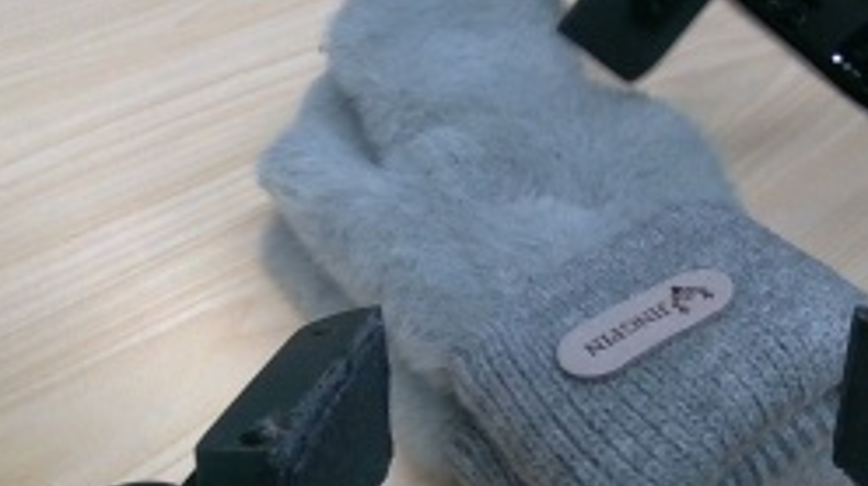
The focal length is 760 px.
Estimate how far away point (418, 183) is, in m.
0.195
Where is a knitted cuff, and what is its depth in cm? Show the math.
Position in the image: (649, 368)
Edge pixels: (521, 485), (781, 241)
Size in the image = √((781 − 521)² + (485 − 241)²) = 357 px
Real size ≈ 7.7 cm
Depth = focal length × real size / size in the image = 760 × 7.7 / 357 = 16.4 cm
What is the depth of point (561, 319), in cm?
16.0
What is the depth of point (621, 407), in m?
0.146
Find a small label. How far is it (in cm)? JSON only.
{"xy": [642, 319], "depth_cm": 15.6}
